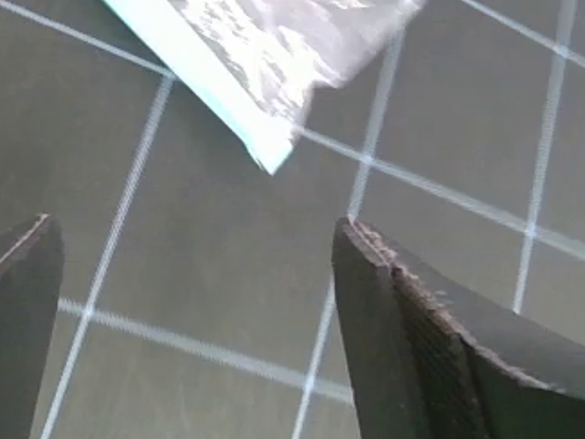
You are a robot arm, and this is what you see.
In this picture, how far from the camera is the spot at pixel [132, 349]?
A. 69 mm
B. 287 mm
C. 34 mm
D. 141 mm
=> B
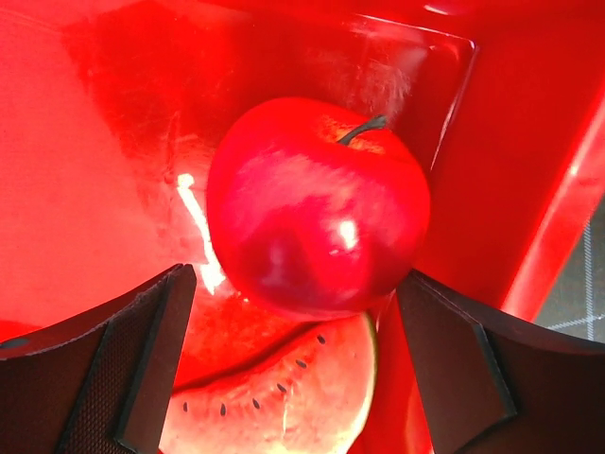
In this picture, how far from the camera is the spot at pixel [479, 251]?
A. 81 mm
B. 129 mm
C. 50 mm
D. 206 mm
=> B
